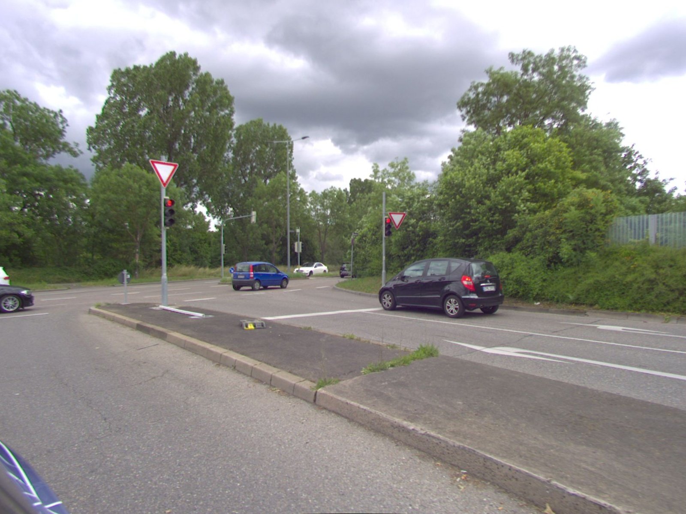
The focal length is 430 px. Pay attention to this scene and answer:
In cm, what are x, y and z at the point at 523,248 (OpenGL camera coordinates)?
(618, 29, -1439)

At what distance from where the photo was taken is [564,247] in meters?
11.8

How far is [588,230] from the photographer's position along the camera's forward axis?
500 inches

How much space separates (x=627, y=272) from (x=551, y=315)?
2268 millimetres

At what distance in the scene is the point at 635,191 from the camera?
24.4 m

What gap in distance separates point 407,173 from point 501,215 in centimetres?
904

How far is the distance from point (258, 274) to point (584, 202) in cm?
1584

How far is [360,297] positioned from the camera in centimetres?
1866

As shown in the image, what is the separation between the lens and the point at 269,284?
2380 centimetres

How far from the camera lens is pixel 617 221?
1249 cm

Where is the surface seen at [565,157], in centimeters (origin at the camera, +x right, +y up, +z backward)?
(820, 357, -1545)

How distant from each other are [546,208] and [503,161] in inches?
94.9

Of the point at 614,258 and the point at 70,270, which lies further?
the point at 70,270

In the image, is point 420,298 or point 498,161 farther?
point 498,161

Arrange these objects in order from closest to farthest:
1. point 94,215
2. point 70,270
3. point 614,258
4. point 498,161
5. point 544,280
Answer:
1. point 614,258
2. point 544,280
3. point 498,161
4. point 94,215
5. point 70,270

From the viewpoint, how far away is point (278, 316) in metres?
11.6

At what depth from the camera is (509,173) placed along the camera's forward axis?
15923mm

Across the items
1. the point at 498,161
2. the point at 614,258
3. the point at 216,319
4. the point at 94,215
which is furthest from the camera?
the point at 94,215

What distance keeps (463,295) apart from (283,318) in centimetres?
460

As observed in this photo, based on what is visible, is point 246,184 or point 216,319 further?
point 246,184

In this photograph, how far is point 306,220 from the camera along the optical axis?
163 feet

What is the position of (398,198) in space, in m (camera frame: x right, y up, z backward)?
(2.89, 2.96, -22.04)

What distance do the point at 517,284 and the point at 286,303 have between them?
7.92m
